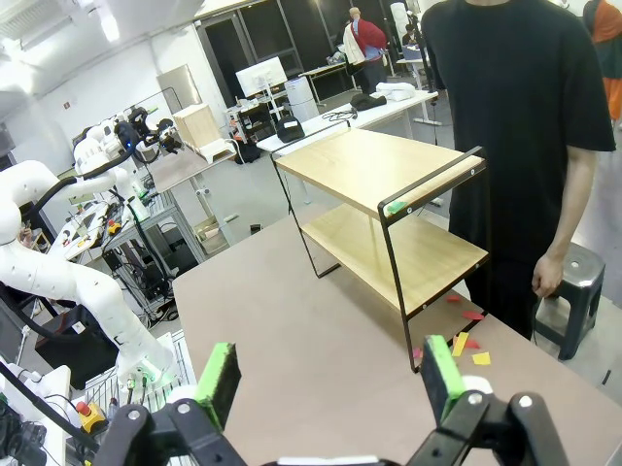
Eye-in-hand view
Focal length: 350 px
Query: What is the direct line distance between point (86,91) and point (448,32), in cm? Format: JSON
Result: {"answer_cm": 519.9}
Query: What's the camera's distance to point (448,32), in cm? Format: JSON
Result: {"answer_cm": 53.4}
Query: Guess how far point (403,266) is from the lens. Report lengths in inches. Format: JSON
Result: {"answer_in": 24.0}
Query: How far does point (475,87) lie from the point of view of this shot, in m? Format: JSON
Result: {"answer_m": 0.540}
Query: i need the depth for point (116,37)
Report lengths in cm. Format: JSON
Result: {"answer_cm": 368.8}
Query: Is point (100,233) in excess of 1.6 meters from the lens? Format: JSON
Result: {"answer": true}
